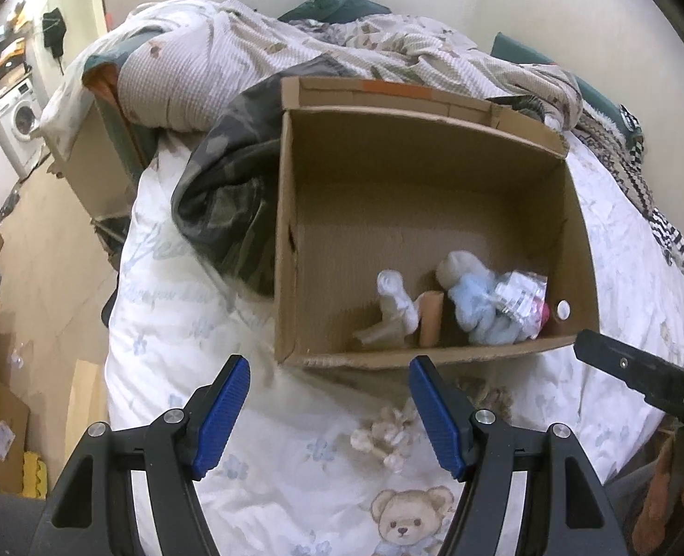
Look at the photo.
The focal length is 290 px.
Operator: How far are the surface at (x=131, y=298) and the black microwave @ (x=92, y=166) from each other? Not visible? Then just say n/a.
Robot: n/a
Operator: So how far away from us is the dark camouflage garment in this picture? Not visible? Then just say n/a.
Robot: ~26.0 cm.
